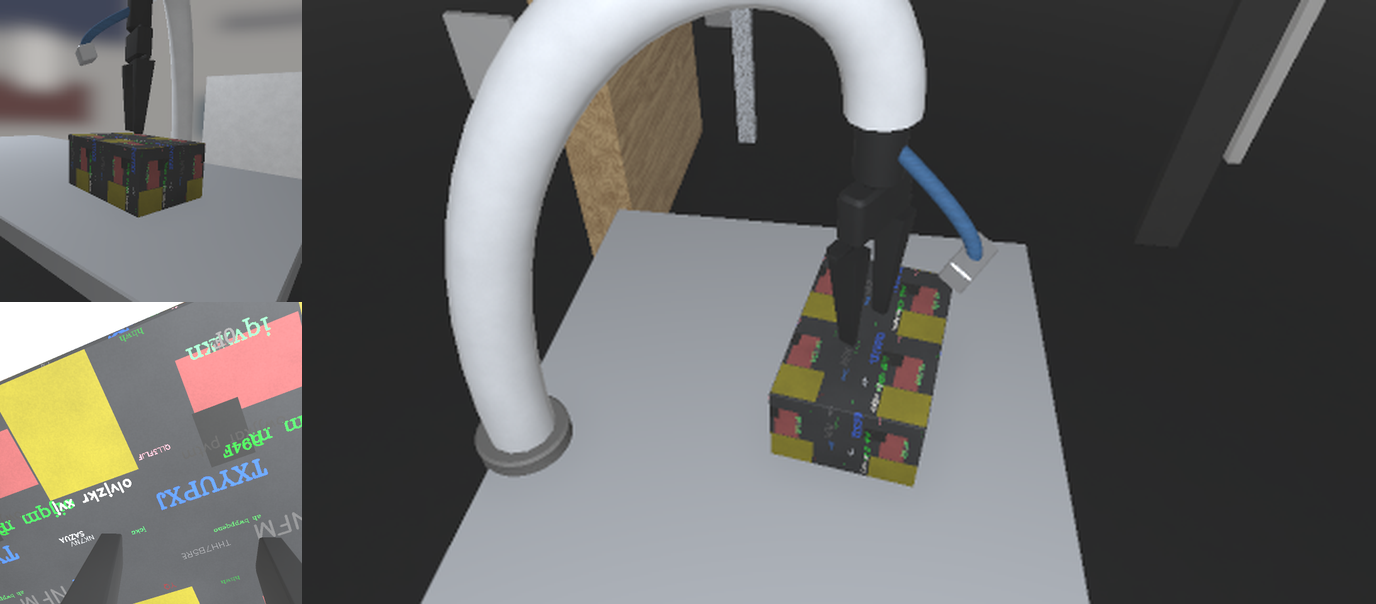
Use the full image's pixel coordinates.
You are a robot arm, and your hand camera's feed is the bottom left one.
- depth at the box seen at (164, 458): 13.4 centimeters
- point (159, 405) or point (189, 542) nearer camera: Point (159, 405)
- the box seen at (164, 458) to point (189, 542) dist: 3.7 centimeters
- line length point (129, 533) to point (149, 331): 7.7 centimeters
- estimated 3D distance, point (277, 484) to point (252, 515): 1.6 centimeters
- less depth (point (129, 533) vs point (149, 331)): Point (149, 331)
